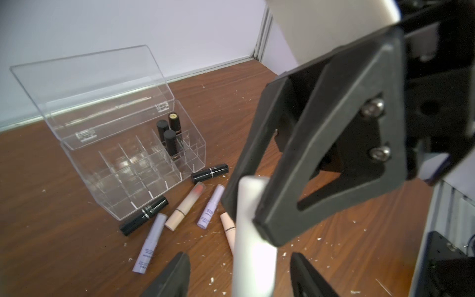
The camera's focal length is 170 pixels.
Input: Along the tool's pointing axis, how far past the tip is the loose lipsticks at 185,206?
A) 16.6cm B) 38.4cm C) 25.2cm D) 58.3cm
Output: A) 16.6cm
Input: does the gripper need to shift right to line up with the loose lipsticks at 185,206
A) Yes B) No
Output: B) No
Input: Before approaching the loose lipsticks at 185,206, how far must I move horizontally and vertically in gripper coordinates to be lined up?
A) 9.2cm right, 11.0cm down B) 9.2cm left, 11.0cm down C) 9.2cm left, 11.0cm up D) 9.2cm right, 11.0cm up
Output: B) 9.2cm left, 11.0cm down
